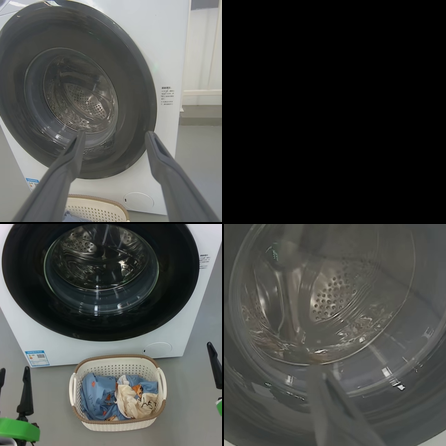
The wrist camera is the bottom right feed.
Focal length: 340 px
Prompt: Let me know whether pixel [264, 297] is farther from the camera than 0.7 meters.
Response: No.

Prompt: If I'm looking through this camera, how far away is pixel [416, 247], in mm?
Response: Roughly 471 millimeters.

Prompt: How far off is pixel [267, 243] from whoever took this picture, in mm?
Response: Roughly 405 millimeters.

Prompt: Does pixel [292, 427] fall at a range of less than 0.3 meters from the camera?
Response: No.

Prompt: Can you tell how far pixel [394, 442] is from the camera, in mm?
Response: Roughly 509 millimeters.

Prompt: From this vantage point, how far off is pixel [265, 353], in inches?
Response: Roughly 18.2 inches.

